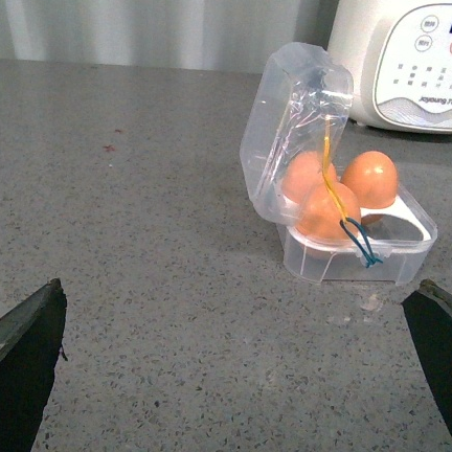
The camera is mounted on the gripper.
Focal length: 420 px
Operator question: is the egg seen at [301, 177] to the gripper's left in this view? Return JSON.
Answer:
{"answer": false}
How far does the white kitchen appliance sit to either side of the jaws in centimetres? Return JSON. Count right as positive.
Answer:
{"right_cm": 23.3}
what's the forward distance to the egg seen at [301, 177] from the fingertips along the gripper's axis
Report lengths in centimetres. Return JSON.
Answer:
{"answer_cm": 13.6}
